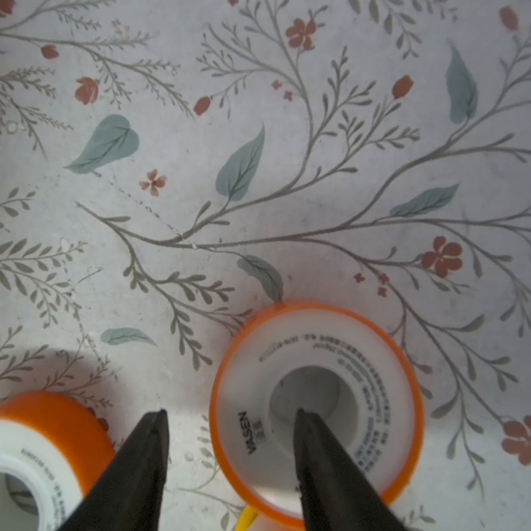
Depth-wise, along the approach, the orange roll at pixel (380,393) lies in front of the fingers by 0.008 meters.
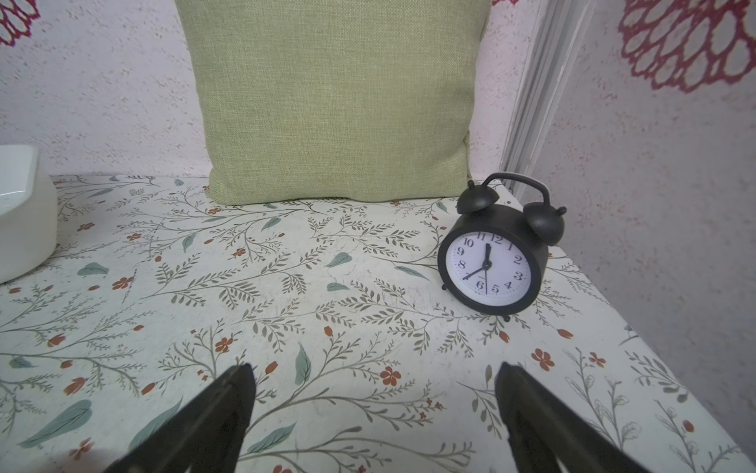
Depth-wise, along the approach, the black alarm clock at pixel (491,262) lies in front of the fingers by 0.132 meters.
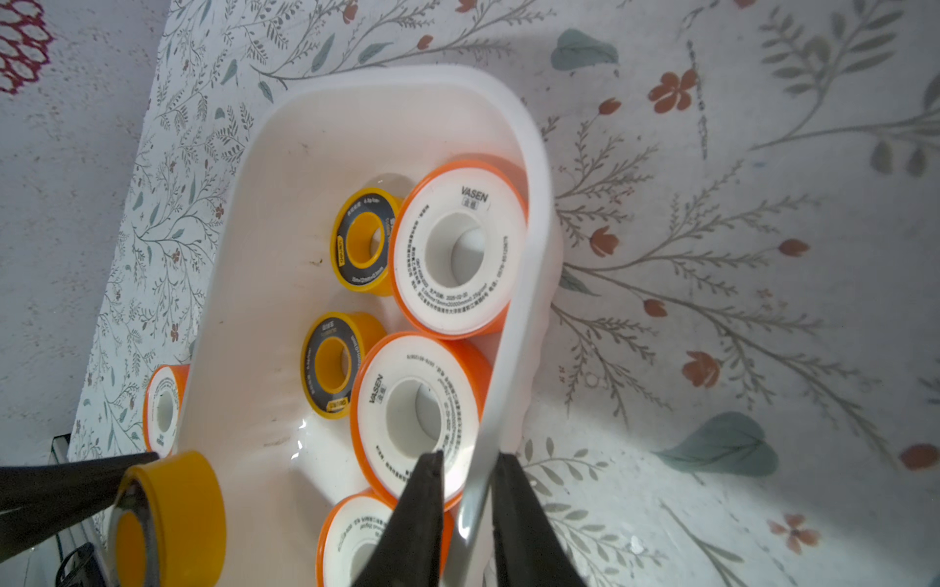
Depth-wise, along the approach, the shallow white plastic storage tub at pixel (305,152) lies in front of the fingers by 0.116 meters.
